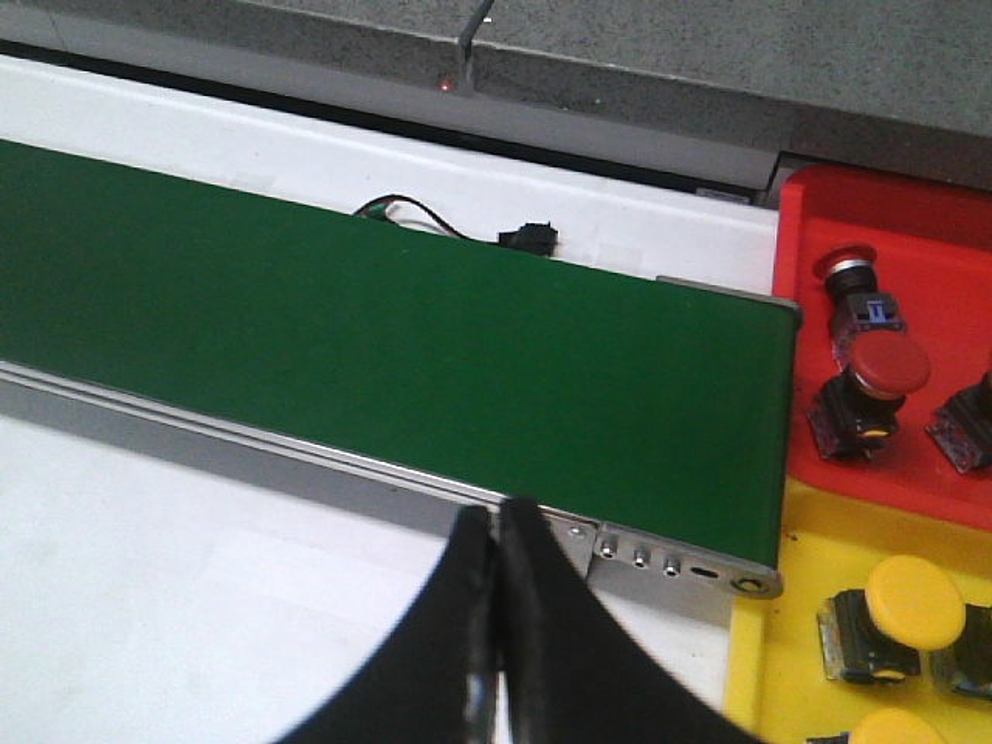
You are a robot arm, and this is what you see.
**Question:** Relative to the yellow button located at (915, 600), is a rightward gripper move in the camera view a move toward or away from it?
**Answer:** Toward

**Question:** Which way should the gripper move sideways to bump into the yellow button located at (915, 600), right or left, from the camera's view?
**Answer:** Right

